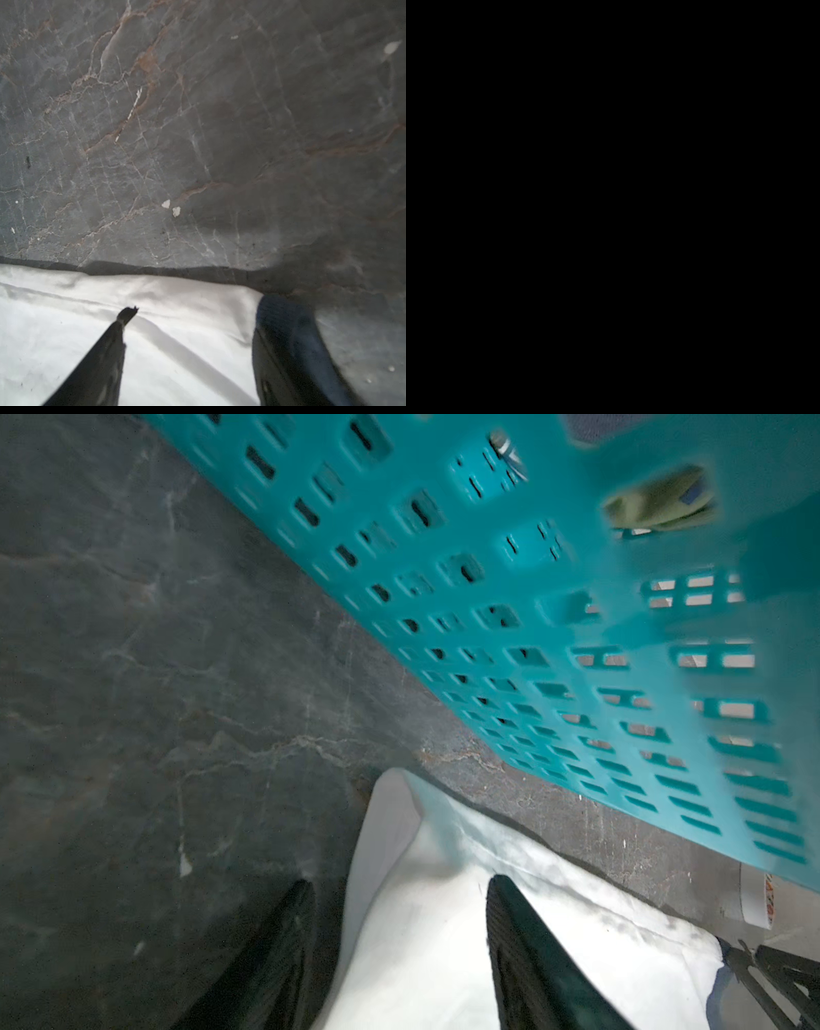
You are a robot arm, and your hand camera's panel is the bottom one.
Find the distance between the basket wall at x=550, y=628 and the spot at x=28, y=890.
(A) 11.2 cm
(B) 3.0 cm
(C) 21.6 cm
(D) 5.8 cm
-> A
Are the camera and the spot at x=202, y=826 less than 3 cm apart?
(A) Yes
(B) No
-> B
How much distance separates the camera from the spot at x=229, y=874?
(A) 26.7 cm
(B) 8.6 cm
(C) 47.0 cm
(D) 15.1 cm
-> B
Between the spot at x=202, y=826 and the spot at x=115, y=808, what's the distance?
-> 1.8 cm
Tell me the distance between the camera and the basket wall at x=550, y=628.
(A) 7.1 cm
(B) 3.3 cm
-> A
